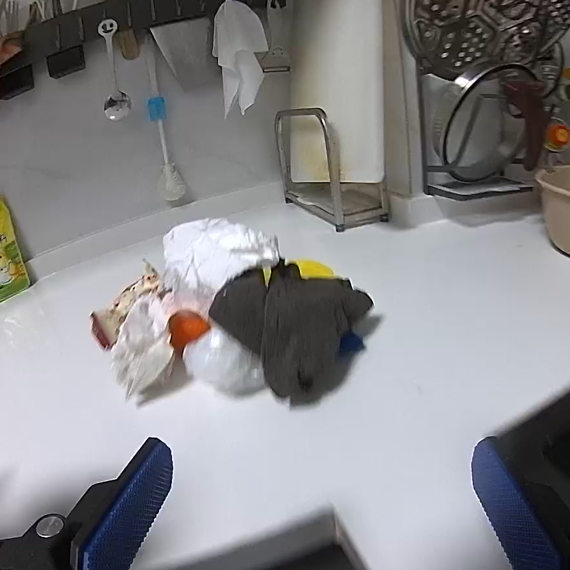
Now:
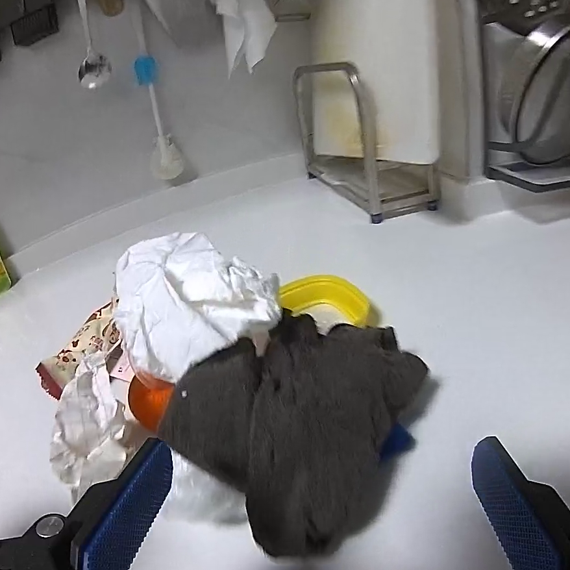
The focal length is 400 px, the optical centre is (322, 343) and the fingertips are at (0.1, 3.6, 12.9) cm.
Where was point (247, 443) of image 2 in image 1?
[262, 316]
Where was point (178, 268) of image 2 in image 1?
[213, 234]
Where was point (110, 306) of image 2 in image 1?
[141, 281]
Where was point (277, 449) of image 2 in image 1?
[280, 320]
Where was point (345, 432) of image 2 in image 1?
[319, 319]
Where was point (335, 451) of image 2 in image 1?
[313, 327]
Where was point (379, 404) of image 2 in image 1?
[340, 311]
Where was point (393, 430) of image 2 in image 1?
[349, 332]
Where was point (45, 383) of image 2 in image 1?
[95, 329]
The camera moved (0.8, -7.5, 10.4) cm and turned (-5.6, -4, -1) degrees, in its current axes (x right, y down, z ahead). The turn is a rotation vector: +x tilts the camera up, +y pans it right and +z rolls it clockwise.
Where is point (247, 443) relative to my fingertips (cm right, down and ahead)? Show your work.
In image 1: (262, 316)
Lens distortion: small
With the camera's turn undone = (262, 316) rotated by (5.6, 4, 1) degrees = (291, 276)
Disparity in y = 276 - 443 = -167 px
Pixels from centre = 276 - 343 = -67 px
Depth = (focal length * move down - pixels from centre * move ahead) / disparity = (400 * (-7.5) - (-67) * 10.4) / (-167) = (-3000 - (-696.8)) / (-167) = -2303.2 / (-167) = 13.8 cm
Right of the camera ~ -2.7 cm
Down from the camera ~ 3.6 cm
Offset = (right, down, depth) - fingertips = (-2.7, 3.6, 13.8) - (0.1, 3.6, 12.9) = (-2.8, 0.0, 0.9) cm
Would closing now pinch that exact spot? maybe
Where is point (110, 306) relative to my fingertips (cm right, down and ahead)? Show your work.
In image 1: (141, 281)
Lens distortion: large, but it mostly cancels out here
With the camera's turn undone = (141, 281) rotated by (5.6, 4, 1) degrees = (172, 240)
Disparity in y = 240 - 306 = -66 px
Pixels from centre = 240 - 343 = -103 px
Depth = (focal length * move down - pixels from centre * move ahead) / disparity = (400 * (-7.5) - (-103) * 10.4) / (-66) = (-3000 - (-1071.2)) / (-66) = -1928.8 / (-66) = 29.2 cm
Right of the camera ~ -17.2 cm
Down from the camera ~ -3.0 cm
Offset = (right, down, depth) - fingertips = (-17.2, -3.0, 29.2) - (0.1, 3.6, 12.9) = (-17.3, -6.6, 16.3) cm
Would closing now pinch that exact spot? no
